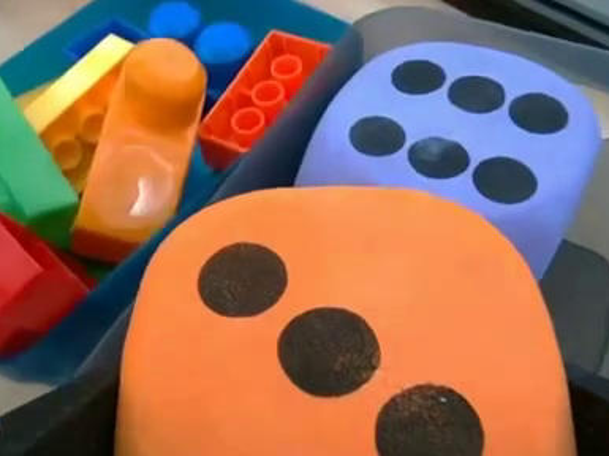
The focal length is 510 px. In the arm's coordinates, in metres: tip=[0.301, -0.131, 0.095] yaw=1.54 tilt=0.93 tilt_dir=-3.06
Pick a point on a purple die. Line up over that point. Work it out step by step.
Purple die: pixel (486, 152)
Spot straight below the gripper: (328, 375)
Error right in the image ≈ 0.046 m
Error up in the image ≈ 0.064 m
Image right, in the arm's axes = (cos(yaw), sin(yaw)) = (cos(1.54), sin(1.54)) = (0.031, 1.000)
Image up, in the arm's axes = (-sin(yaw), cos(yaw)) = (-1.000, 0.031)
Move = error right · image right + error up · image up = 0.046 · (0.031, 1.000) + 0.064 · (-1.000, 0.031) = (-0.063, 0.048) m
New position = tip + move = (0.301, -0.131) + (-0.063, 0.048) = (0.238, -0.083) m
Distance to move = √((-0.063)² + 0.048²) = 0.079 m
Lined up before the move (within 0.02 m)? 0.079 ≥ 0.02, so no
